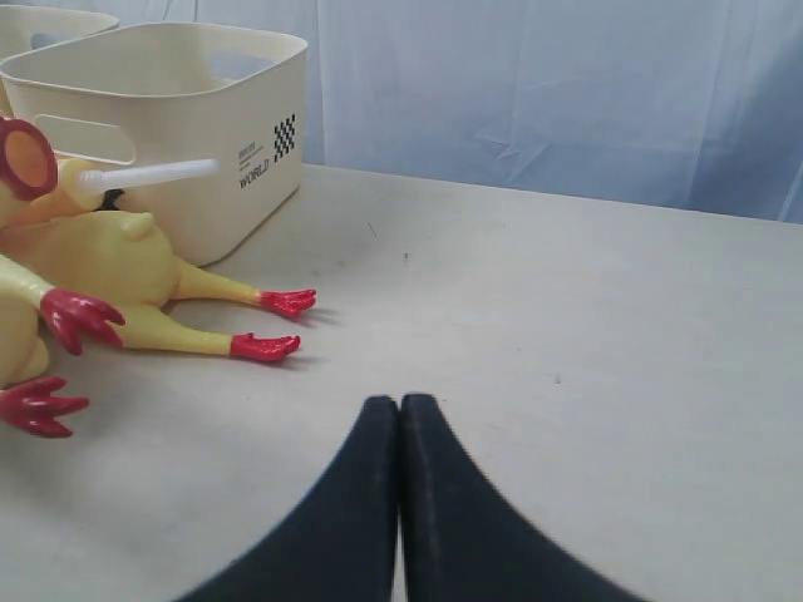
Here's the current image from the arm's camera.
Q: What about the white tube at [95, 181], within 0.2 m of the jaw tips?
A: No
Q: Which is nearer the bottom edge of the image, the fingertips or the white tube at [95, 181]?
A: The fingertips
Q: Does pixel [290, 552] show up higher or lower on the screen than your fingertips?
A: Lower
